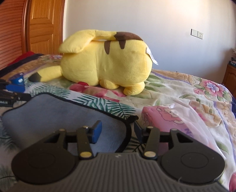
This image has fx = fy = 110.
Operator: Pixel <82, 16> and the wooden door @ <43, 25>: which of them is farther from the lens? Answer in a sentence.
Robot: Comparing how far pixel <82, 16> and the wooden door @ <43, 25> are from the camera, the farther is pixel <82, 16>.
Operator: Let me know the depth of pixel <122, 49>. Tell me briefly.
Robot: The depth of pixel <122, 49> is 13.5 inches.
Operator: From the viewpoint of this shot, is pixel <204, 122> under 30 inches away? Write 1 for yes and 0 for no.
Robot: 1
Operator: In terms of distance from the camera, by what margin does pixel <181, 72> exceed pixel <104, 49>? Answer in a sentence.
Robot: The additional distance from the camera to pixel <181, 72>, beyond pixel <104, 49>, is 33.0 inches.
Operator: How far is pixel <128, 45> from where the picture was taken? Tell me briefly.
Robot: Measured from the camera, pixel <128, 45> is 13.4 inches away.
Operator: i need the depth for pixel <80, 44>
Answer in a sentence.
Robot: From the viewpoint of this photo, pixel <80, 44> is 13.6 inches away.
